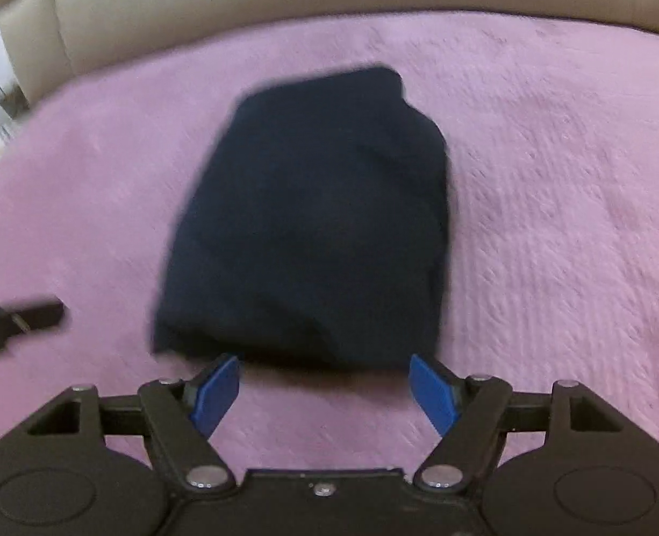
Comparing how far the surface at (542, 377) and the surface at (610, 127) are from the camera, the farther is the surface at (610, 127).
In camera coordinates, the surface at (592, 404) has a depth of 7.4 cm.
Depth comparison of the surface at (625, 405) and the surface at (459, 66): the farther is the surface at (459, 66).
